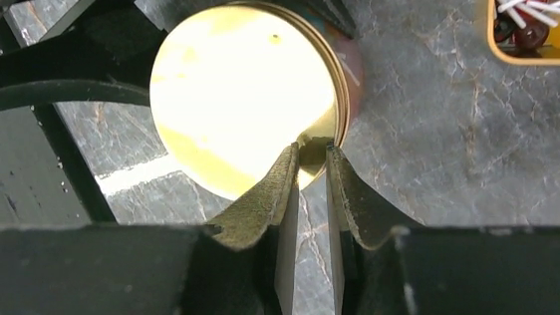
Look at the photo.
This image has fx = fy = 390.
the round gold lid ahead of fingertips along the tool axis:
0.021 metres
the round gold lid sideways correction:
0.027 metres left
